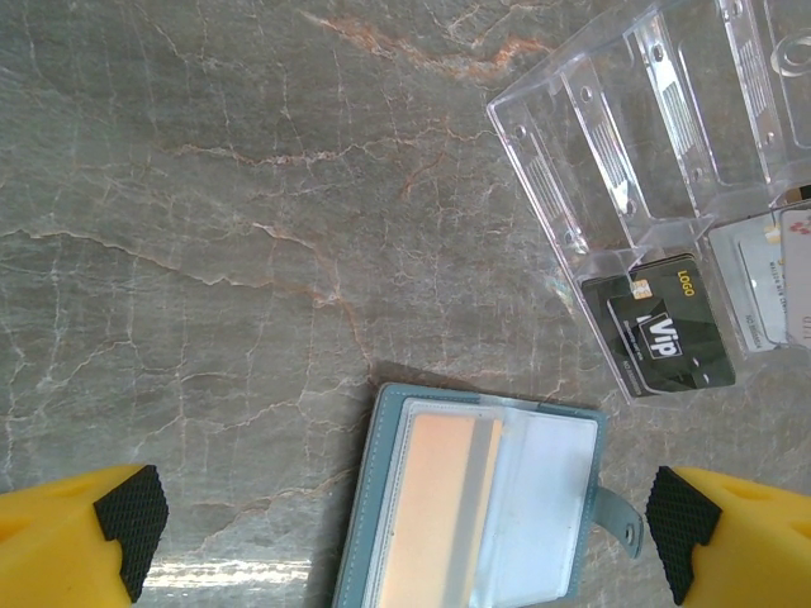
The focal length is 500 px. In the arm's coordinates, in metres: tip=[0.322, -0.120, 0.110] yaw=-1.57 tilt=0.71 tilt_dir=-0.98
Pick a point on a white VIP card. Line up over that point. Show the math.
White VIP card: at (748, 250)
Going straight down, the gripper lands at: (245, 388)
Gap right in the picture ≈ 0.229 m
Gap up in the picture ≈ 0.046 m
Picture right, in the arm's axes = (cos(yaw), sin(yaw)) = (cos(-1.57), sin(-1.57)) = (0.001, -1.000)
Picture up, in the arm's axes = (-sin(yaw), cos(yaw)) = (1.000, 0.001)
Move = gap right · picture right + gap up · picture up = 0.229 · (0.001, -1.000) + 0.046 · (1.000, 0.001) = (0.046, -0.229) m
Target = tip + move = (0.322, -0.120) + (0.046, -0.229) = (0.368, -0.349) m
Distance to move = √(0.046² + (-0.229)²) = 0.234 m
Already lined up (within 0.02 m)? 0.234 ≥ 0.02, so no
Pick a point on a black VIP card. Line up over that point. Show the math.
Black VIP card: at (660, 332)
Going straight down, the gripper lands at: (245, 388)
Gap right in the picture ≈ 0.210 m
Gap up in the picture ≈ 0.004 m
Picture right, in the arm's axes = (cos(yaw), sin(yaw)) = (cos(-1.57), sin(-1.57)) = (0.001, -1.000)
Picture up, in the arm's axes = (-sin(yaw), cos(yaw)) = (1.000, 0.001)
Move = gap right · picture right + gap up · picture up = 0.210 · (0.001, -1.000) + 0.004 · (1.000, 0.001) = (0.004, -0.210) m
Target = tip + move = (0.322, -0.120) + (0.004, -0.210) = (0.326, -0.330) m
Distance to move = √(0.004² + (-0.210)²) = 0.210 m
Already lined up (within 0.02 m)? 0.210 ≥ 0.02, so no
